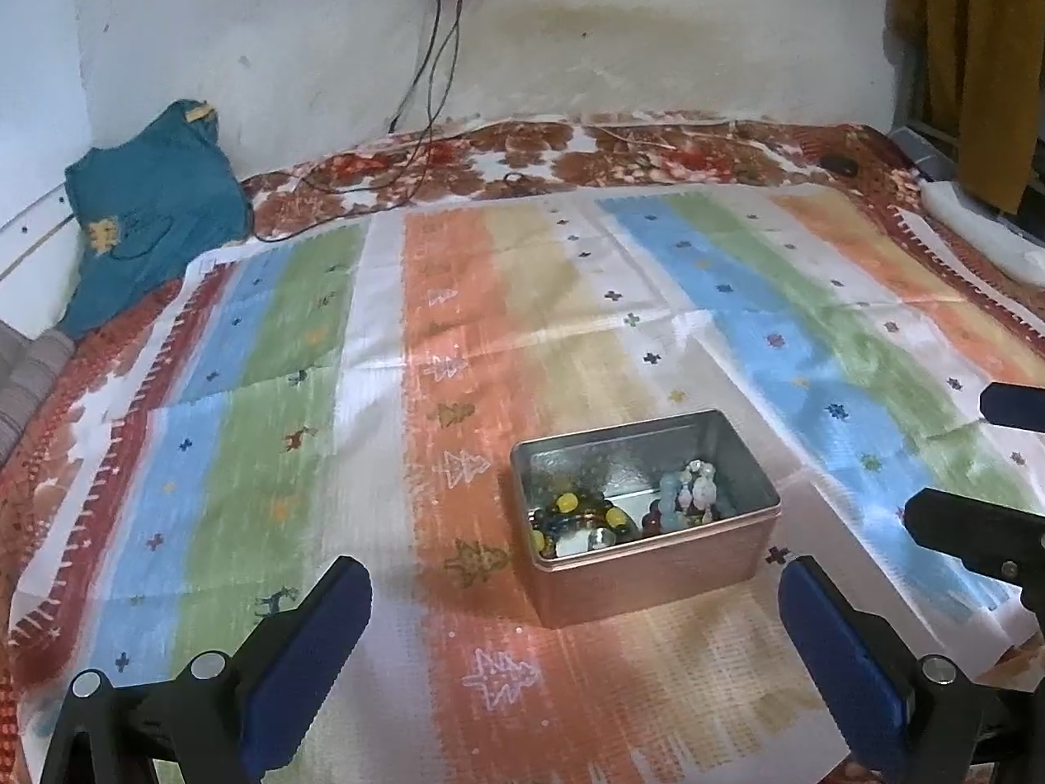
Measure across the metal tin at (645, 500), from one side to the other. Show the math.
True span ≈ 11.3 cm
Opposite edges: (630, 423), (665, 601)
Apparent span = √((665 − 630)² + (601 − 423)²) = 181 px
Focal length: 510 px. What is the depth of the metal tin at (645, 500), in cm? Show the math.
Distance = focal length × true span ÷ apparent span = 510 × 11.3 ÷ 181 = 31.8 cm
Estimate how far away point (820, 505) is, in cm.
32.6
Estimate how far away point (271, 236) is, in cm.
73.2
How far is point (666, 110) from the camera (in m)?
1.021
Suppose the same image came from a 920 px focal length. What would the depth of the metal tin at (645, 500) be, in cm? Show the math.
Distance = focal length × true span ÷ apparent span = 920 × 11.3 ÷ 181 = 57.4 cm
